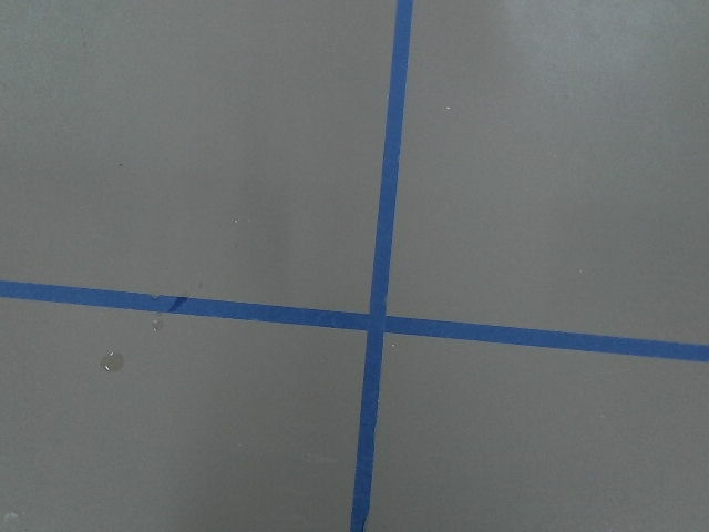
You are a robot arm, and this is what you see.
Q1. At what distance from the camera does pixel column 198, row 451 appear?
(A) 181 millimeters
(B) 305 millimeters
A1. (B)

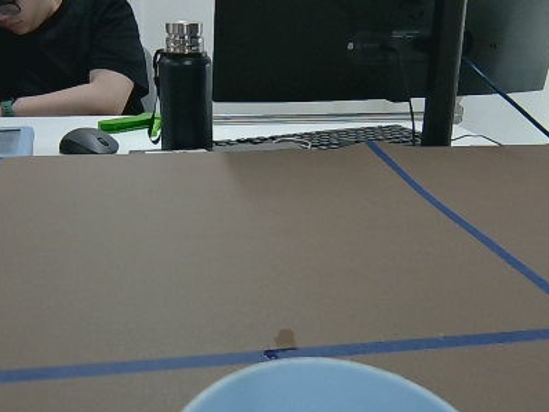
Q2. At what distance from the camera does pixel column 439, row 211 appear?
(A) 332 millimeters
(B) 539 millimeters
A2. (B)

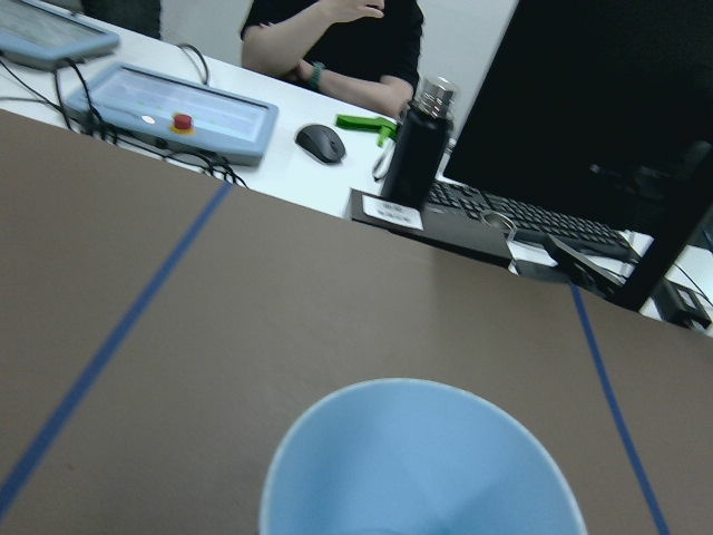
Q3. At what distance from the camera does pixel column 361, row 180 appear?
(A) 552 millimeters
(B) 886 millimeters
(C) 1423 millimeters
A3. (B)

